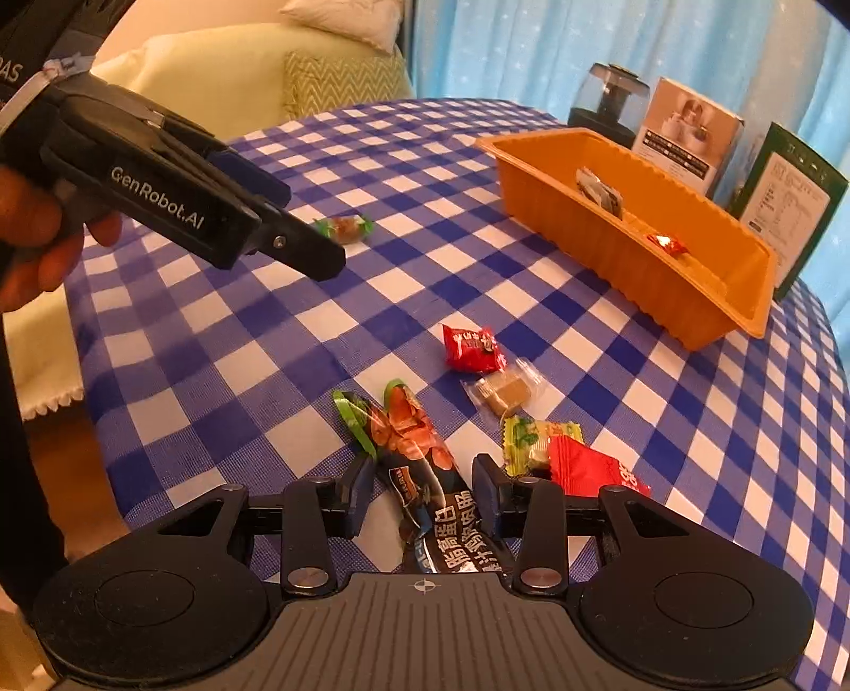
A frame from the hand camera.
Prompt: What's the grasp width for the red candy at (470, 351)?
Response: Approximately 2.2 cm

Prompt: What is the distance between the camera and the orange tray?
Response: Approximately 21.1 cm

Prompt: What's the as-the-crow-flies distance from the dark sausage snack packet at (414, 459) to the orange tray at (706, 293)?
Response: Approximately 21.9 cm

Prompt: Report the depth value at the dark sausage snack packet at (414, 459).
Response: Approximately 13.8 cm

